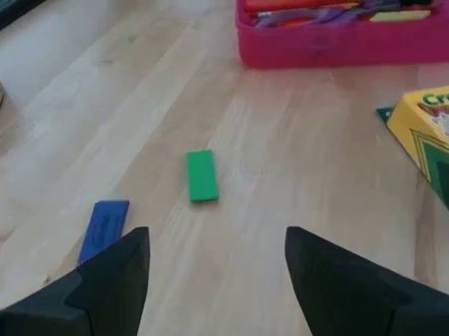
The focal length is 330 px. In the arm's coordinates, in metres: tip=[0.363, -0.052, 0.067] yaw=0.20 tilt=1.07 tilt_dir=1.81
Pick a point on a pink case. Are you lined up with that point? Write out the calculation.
Pink case: pixel (447, 37)
Going straight down, the gripper lands at: (221, 320)
Gap right in the image ≈ 0.193 m
Gap up in the image ≈ 0.204 m
Image right, in the arm's axes = (cos(yaw), sin(yaw)) = (cos(0.20), sin(0.20)) = (0.980, 0.199)
Image up, in the arm's axes = (-sin(yaw), cos(yaw)) = (-0.199, 0.980)
Move = gap right · image right + gap up · image up = 0.193 · (0.980, 0.199) + 0.204 · (-0.199, 0.980) = (0.149, 0.238) m
Goal = tip + move = (0.363, -0.052) + (0.149, 0.238) = (0.512, 0.186) m
Distance to move = √(0.149² + 0.238²) = 0.281 m
Lined up (within 0.02 m)? 0.281 ≥ 0.02, so no
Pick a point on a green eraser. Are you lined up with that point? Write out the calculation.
Green eraser: pixel (201, 172)
Going straight down, the gripper lands at: (221, 320)
Gap right in the image ≈ -0.008 m
Gap up in the image ≈ 0.097 m
Image right, in the arm's axes = (cos(yaw), sin(yaw)) = (cos(0.20), sin(0.20)) = (0.980, 0.199)
Image up, in the arm's axes = (-sin(yaw), cos(yaw)) = (-0.199, 0.980)
Move = gap right · image right + gap up · image up = -0.008 · (0.980, 0.199) + 0.097 · (-0.199, 0.980) = (-0.027, 0.093) m
Goal = tip + move = (0.363, -0.052) + (-0.027, 0.093) = (0.336, 0.041) m
Distance to move = √((-0.027)² + 0.093²) = 0.097 m
Lined up (within 0.02 m)? 0.097 ≥ 0.02, so no
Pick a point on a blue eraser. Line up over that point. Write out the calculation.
Blue eraser: pixel (104, 231)
Going straight down, the gripper lands at: (221, 320)
Gap right in the image ≈ -0.068 m
Gap up in the image ≈ 0.054 m
Image right, in the arm's axes = (cos(yaw), sin(yaw)) = (cos(0.20), sin(0.20)) = (0.980, 0.199)
Image up, in the arm's axes = (-sin(yaw), cos(yaw)) = (-0.199, 0.980)
Move = gap right · image right + gap up · image up = -0.068 · (0.980, 0.199) + 0.054 · (-0.199, 0.980) = (-0.077, 0.039) m
Goal = tip + move = (0.363, -0.052) + (-0.077, 0.039) = (0.286, -0.013) m
Distance to move = √((-0.077)² + 0.039²) = 0.086 m
Lined up before moving (within 0.02 m)? 0.086 ≥ 0.02, so no
